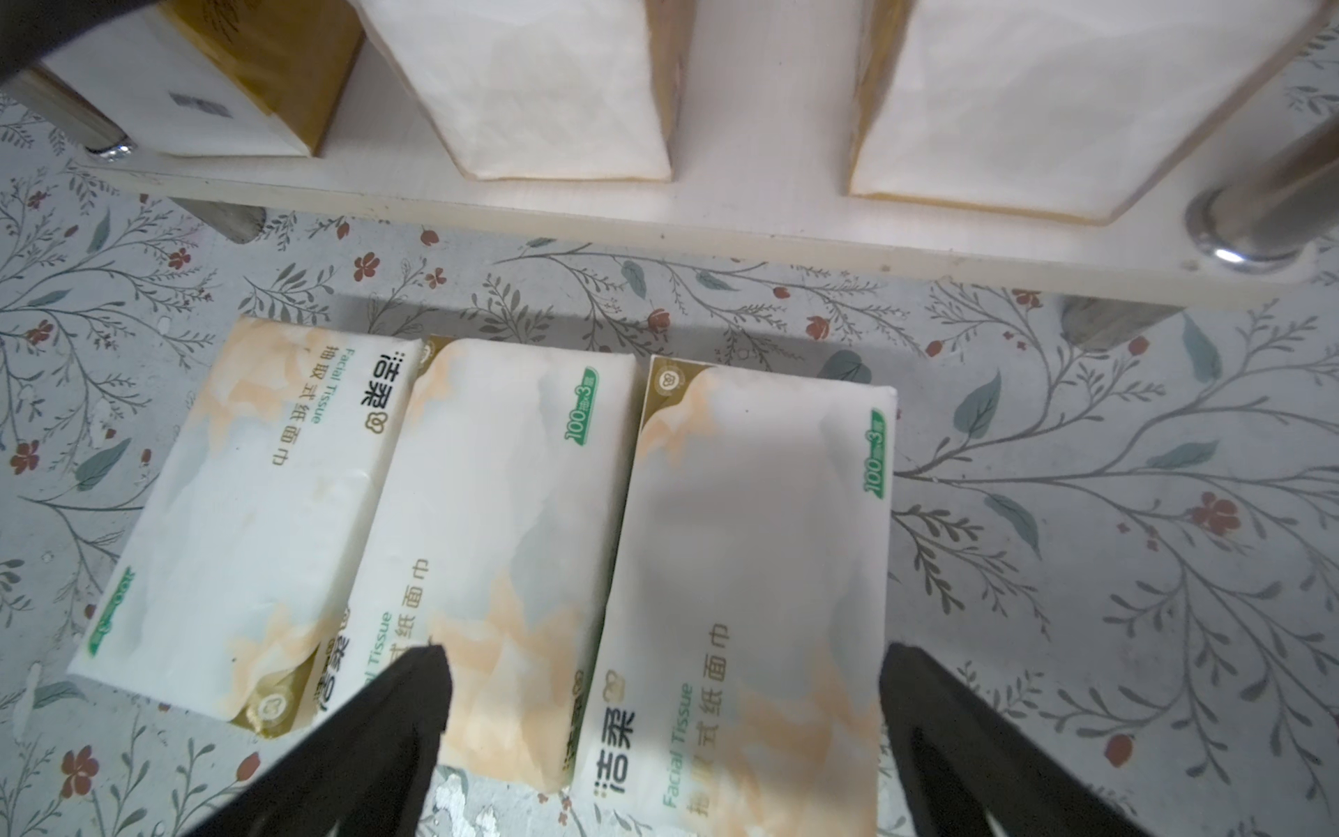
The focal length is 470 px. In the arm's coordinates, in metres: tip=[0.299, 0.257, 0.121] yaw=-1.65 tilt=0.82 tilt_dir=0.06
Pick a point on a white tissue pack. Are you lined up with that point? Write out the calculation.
White tissue pack: at (732, 722)
Where the gripper would land if lowered vertically: (689, 650)
Error right in the image ≈ 0.011 m
Error up in the image ≈ -0.017 m
Image right, in the arm's axes = (cos(yaw), sin(yaw)) = (cos(-1.65), sin(-1.65)) = (-0.079, -0.997)
Image up, in the arm's axes = (-sin(yaw), cos(yaw)) = (0.997, -0.079)
Move = error right * image right + error up * image up = 0.011 * (-0.079, -0.997) + (-0.017) * (0.997, -0.079) = (-0.018, -0.010) m
New position = tip + move = (0.299, 0.257) + (-0.018, -0.010) = (0.281, 0.247) m
Length of the move = sqrt((-0.018)^2 + (-0.010)^2) = 0.021 m
Lined up (within 0.02 m)? 0.021 >= 0.02, so no
